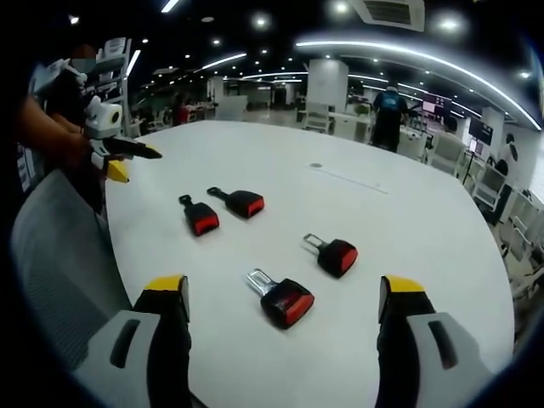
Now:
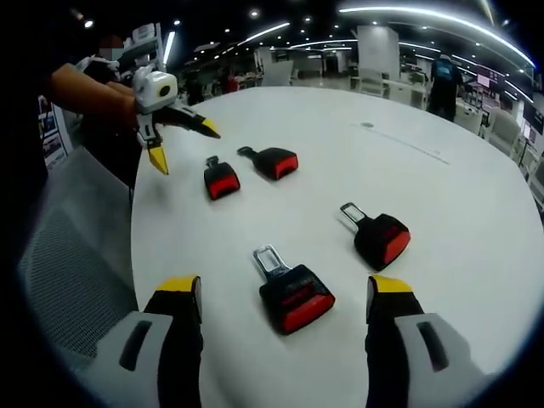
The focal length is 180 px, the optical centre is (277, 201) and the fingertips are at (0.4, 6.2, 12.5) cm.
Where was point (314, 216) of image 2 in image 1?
[284, 245]
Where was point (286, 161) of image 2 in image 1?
[255, 202]
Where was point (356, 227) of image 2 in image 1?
[317, 250]
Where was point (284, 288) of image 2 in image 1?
[279, 295]
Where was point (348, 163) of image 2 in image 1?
[303, 202]
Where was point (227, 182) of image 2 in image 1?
[208, 220]
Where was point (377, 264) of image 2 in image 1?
[337, 274]
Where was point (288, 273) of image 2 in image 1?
[278, 285]
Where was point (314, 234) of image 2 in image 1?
[286, 258]
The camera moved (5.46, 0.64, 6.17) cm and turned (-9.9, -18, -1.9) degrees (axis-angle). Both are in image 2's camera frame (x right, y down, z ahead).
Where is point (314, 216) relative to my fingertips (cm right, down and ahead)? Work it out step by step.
Match in image 1: (284, 245)
Lens distortion: small
Without the rotation = (284, 245) rotated by (9.9, 18, 1.9) degrees = (341, 216)
Disparity in x = 341 - 314 = 27 px
Pixels from centre = 341 - 277 = 64 px
Depth = (focal length × move right - pixels from centre × move ahead) / disparity = (180 × 5.46 - 64 × 6.17) / 27 = (982.8 - 394.88) / 27 = 587.92 / 27 = 21.8 cm
Right of the camera = (x - centre x) × depth / focal length = (314 - 277) × 21.8 / 180 = 4.5 cm
Down from the camera = (y - centre y) × depth / focal length = (216 - 201) × 21.8 / 180 = 1.8 cm
From the fingertips = (right, down, depth) - fingertips = (4.5, 1.8, 21.8) - (0.4, 6.2, 12.5) = (4.1, -4.4, 9.3) cm
Would the fingertips close on that exact spot? no
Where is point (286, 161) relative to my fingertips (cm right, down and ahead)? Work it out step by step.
Match in image 1: (255, 202)
Lens distortion: small
Without the rotation = (255, 202) rotated by (9.9, 18, 1.9) degrees = (313, 170)
Disparity in x = 313 - 286 = 27 px
Pixels from centre = 313 - 277 = 36 px
Depth = (focal length × move right - pixels from centre × move ahead) / disparity = (180 × 5.46 - 36 × 6.17) / 27 = (982.8 - 222.12) / 27 = 760.68 / 27 = 28.2 cm
Right of the camera = (x - centre x) × depth / focal length = (286 - 277) × 28.2 / 180 = 1.4 cm
Down from the camera = (y - centre y) × depth / focal length = (161 - 201) × 28.2 / 180 = -6.3 cm
From the fingertips = (right, down, depth) - fingertips = (1.4, -6.3, 28.2) - (0.4, 6.2, 12.5) = (1.0, -12.5, 15.7) cm
Would the fingertips close on that exact spot? no
